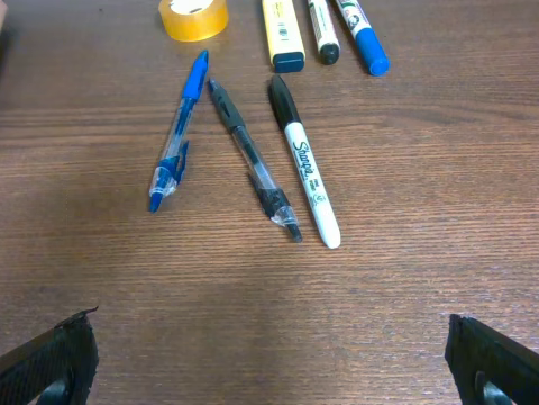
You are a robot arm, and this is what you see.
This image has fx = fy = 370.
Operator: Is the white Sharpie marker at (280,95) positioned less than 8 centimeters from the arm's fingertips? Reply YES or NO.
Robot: NO
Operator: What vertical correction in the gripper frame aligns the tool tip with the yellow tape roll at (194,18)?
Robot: 8.3 centimeters up
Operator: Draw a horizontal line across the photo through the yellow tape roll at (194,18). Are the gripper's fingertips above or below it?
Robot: below
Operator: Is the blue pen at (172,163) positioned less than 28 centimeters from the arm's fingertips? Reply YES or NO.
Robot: YES
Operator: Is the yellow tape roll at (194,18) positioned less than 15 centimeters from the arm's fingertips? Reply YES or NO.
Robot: NO
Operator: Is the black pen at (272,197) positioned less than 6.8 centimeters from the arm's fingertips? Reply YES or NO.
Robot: NO
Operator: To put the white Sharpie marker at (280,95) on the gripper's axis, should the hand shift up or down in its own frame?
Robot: up
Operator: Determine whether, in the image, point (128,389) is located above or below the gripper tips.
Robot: below
